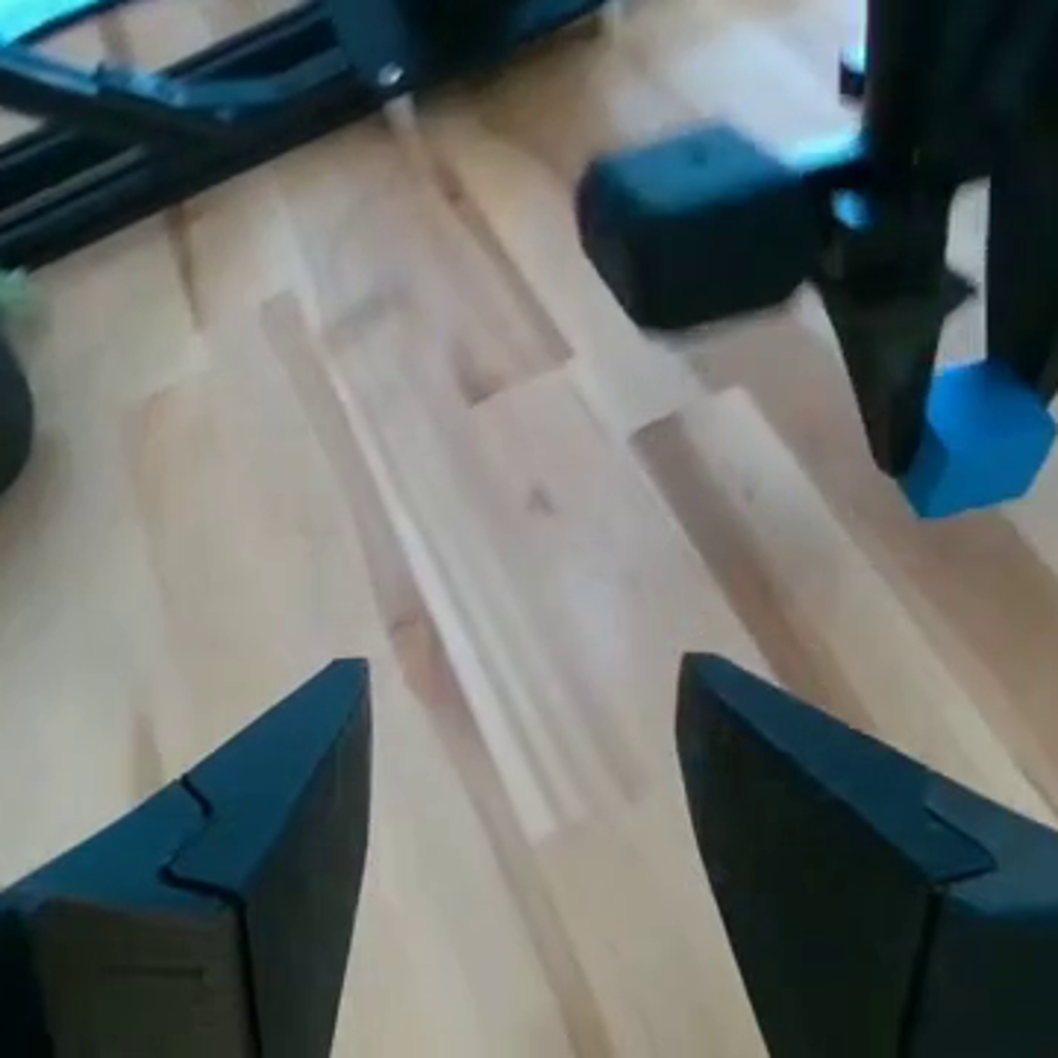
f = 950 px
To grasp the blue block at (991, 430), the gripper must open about 3 centimetres.
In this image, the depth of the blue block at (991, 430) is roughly 25 centimetres.
